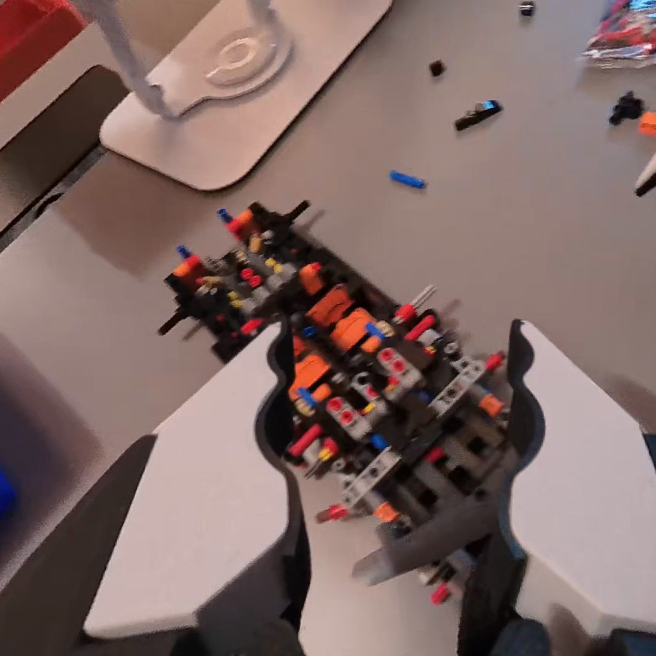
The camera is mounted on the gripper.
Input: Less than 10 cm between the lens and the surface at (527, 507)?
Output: Yes
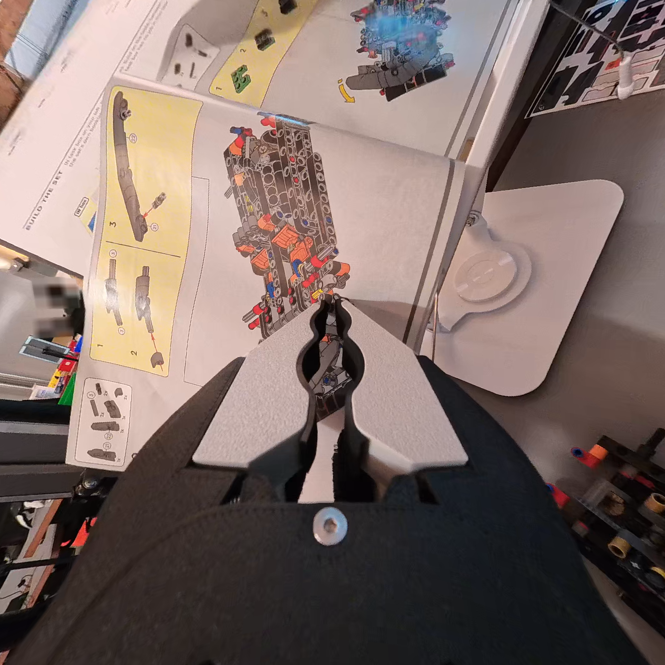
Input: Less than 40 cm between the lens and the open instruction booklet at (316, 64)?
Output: Yes
